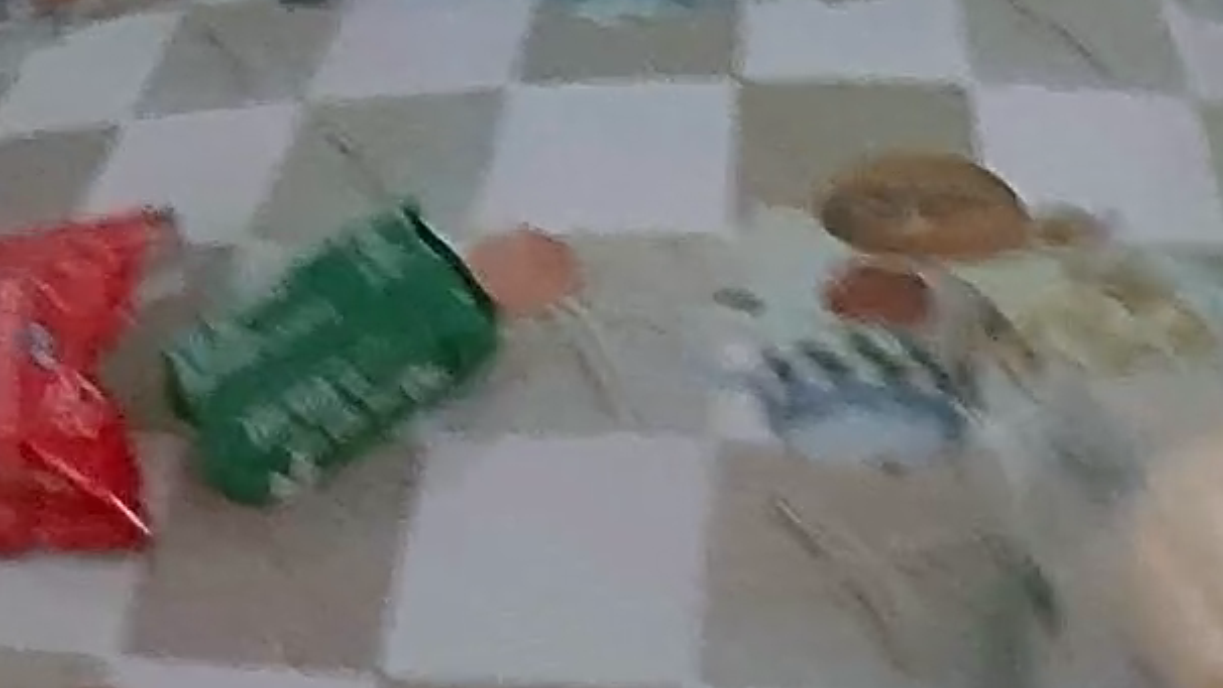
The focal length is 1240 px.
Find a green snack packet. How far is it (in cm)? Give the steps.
Location: (372, 321)
Opposite edges: (194, 444), (465, 268)
Size in the image = √((465 - 194)² + (444 - 268)²) = 323 px
Physical size ≈ 7.4 cm
Depth = focal length × physical size / size in the image = 1240 × 7.4 / 323 = 28.4 cm
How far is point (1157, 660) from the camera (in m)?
0.188
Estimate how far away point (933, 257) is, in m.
0.303
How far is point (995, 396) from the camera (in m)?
0.280
